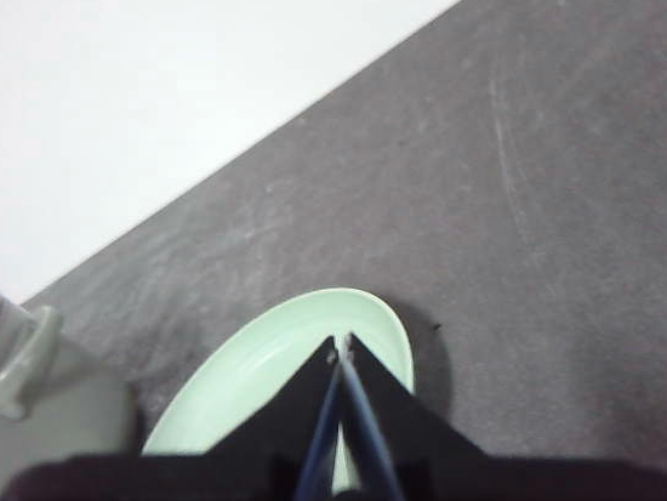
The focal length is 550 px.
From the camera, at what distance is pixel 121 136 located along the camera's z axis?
81.6 centimetres

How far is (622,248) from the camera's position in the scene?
0.270m

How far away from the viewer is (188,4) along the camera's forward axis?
27.97 inches

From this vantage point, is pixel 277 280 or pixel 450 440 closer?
pixel 450 440

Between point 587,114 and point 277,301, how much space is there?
0.265 metres

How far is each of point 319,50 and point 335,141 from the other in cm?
19.5

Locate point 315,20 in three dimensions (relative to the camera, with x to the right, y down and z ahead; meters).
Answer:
(-0.023, -0.304, 0.719)

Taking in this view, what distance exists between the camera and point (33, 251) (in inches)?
36.80

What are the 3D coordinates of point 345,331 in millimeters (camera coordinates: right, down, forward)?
(7, 51, 343)

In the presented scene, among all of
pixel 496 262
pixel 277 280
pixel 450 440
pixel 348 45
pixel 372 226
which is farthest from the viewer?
pixel 348 45

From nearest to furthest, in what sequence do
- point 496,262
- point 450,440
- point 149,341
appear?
1. point 450,440
2. point 496,262
3. point 149,341

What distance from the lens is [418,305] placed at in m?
0.334

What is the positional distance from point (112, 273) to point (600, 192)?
66.9 centimetres

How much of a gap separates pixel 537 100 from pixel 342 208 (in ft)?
0.599

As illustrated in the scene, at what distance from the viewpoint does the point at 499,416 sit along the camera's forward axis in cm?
24.8

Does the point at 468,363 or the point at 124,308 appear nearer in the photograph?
the point at 468,363

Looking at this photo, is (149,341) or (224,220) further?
(224,220)

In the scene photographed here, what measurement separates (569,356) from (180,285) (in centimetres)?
44.4

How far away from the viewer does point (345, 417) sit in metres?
0.113

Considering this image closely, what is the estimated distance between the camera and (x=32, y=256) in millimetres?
941

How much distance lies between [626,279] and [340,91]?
55.3 cm

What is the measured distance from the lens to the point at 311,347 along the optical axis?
359 mm

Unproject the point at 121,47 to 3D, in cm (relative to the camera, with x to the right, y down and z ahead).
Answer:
(-28.6, -27.4, 74.4)
